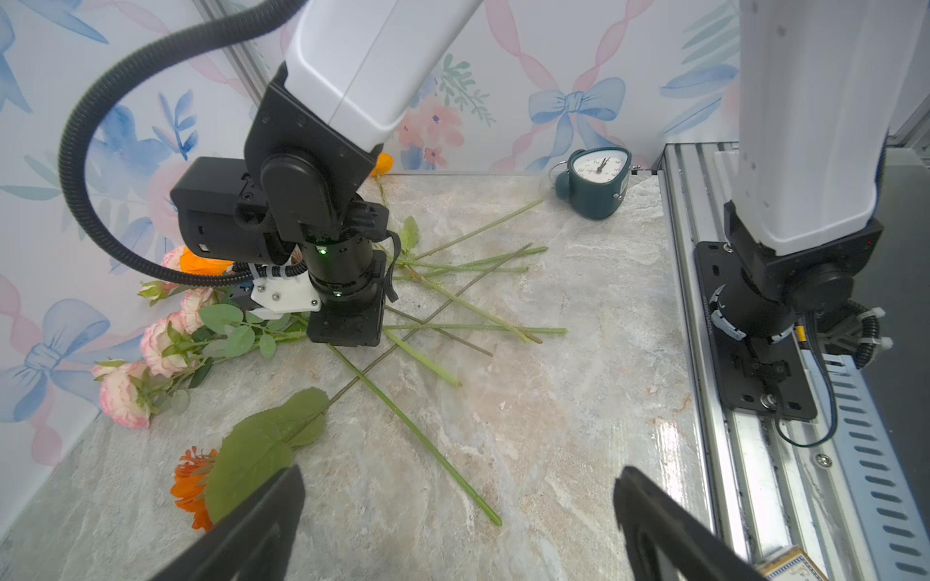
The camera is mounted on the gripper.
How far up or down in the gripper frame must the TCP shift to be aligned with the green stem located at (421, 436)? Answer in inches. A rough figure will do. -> down: 7 inches
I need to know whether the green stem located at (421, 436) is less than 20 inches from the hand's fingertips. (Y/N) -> Y
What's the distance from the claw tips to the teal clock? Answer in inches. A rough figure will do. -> 17 inches
